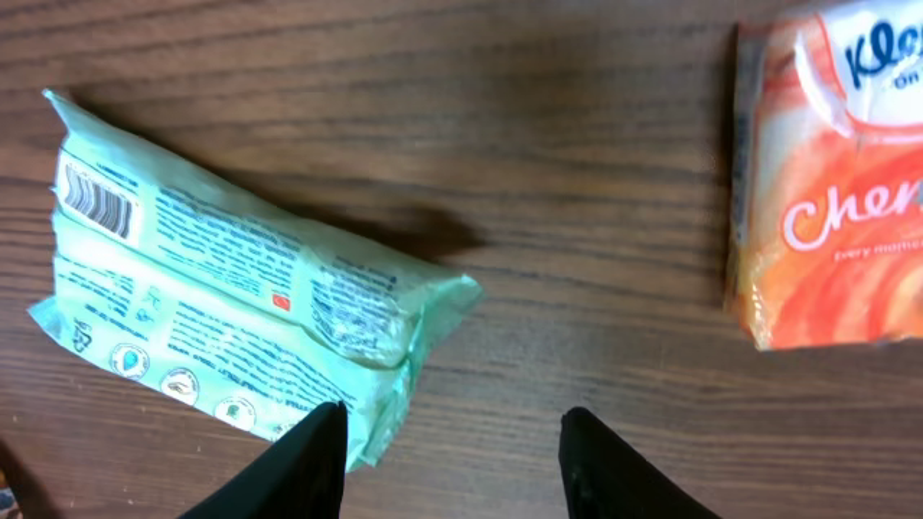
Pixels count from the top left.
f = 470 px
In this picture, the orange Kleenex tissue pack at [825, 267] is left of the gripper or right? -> right
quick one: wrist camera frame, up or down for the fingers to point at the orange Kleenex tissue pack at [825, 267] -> up
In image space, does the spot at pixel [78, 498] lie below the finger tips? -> yes
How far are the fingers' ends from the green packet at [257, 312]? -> 7.1 cm
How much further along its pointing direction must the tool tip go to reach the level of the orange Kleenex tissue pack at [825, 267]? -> 2.0 cm
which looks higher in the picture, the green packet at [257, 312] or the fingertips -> the green packet at [257, 312]
